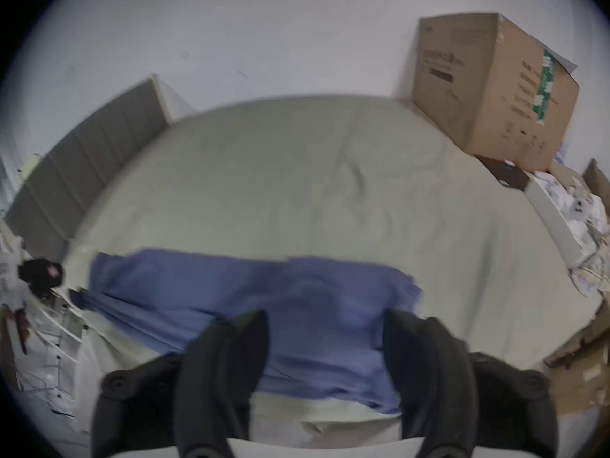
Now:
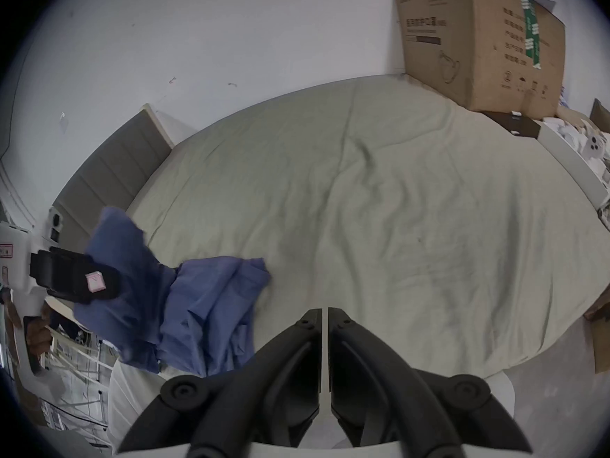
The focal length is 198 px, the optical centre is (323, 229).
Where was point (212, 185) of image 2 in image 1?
[203, 175]
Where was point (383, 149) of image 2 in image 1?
[376, 177]
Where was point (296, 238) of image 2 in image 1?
[281, 249]
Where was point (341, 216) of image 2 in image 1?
[326, 236]
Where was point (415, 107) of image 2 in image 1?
[414, 139]
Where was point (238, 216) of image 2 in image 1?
[226, 215]
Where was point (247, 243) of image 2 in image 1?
[231, 244]
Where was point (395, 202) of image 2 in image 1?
[378, 232]
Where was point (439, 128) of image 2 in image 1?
[433, 166]
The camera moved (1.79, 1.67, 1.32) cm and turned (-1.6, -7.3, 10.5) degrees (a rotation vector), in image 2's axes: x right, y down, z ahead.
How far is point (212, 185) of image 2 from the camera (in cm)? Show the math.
Match in image 1: (203, 175)
Lens distortion: too large to triangulate
Depth by eye ~ 45.1 cm
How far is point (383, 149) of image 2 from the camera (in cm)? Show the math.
Match in image 1: (376, 177)
Lens distortion: too large to triangulate
Depth by eye ~ 36.3 cm
